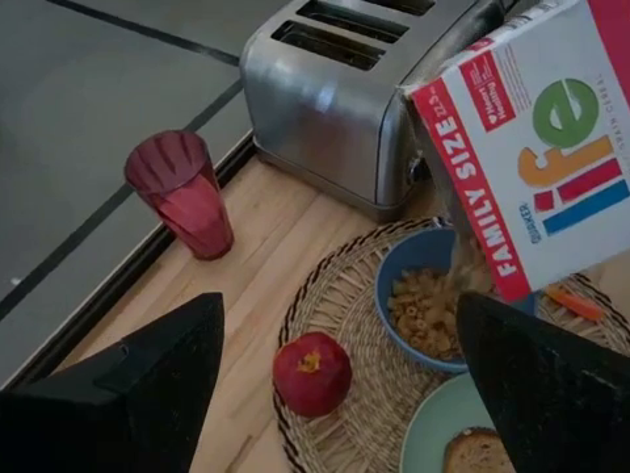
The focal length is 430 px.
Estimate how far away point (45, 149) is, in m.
2.116
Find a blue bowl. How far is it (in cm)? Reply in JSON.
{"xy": [421, 251], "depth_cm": 45.3}
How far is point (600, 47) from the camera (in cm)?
29.4
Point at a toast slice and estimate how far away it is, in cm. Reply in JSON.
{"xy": [474, 452], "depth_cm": 38.0}
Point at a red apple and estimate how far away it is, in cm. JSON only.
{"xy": [311, 365], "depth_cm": 37.4}
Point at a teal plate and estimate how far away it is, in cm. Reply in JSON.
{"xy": [452, 411], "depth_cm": 40.0}
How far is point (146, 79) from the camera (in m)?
2.325
